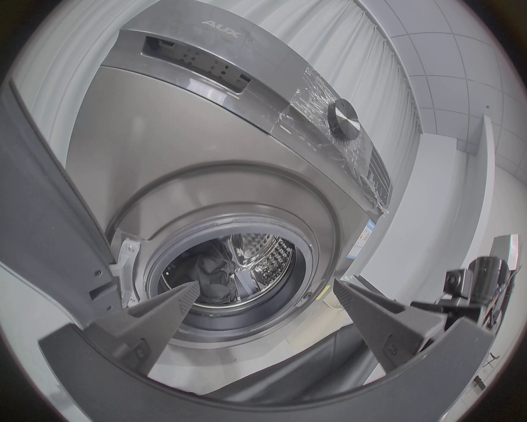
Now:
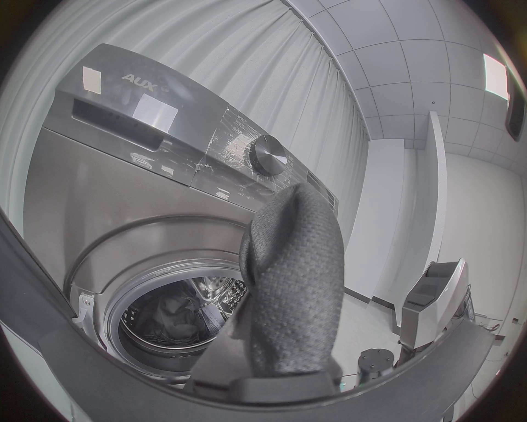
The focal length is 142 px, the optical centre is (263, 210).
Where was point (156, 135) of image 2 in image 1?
[241, 79]
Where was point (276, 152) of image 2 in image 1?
[351, 118]
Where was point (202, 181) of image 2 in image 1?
[282, 132]
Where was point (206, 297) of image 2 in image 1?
[241, 262]
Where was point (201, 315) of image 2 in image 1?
[233, 280]
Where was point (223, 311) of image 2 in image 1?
[255, 278]
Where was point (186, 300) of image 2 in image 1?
[223, 262]
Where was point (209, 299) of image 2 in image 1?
[244, 265]
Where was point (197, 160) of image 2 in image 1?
[281, 109]
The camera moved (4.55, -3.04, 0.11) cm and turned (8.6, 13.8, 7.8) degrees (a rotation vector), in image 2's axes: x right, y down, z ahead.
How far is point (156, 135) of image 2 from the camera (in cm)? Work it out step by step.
Match in image 1: (241, 79)
Lens distortion: too large to triangulate
Estimated depth ~ 11.4 cm
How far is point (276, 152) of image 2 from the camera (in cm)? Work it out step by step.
Match in image 1: (351, 118)
Lens distortion: too large to triangulate
Estimated depth ~ 20.0 cm
